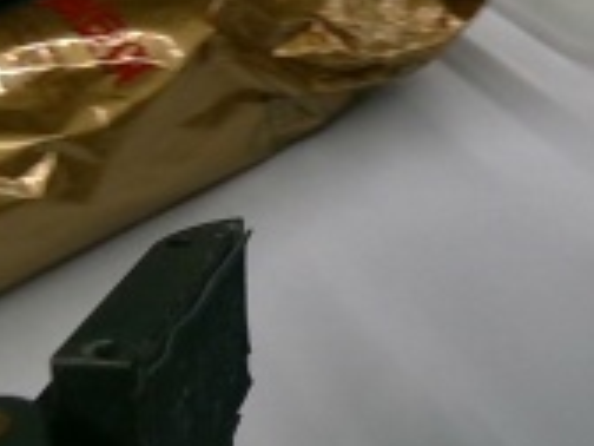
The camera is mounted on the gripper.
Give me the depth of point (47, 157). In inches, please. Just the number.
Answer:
6.1
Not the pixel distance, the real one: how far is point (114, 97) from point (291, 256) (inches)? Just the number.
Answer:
1.9
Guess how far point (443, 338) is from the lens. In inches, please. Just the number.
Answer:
6.0
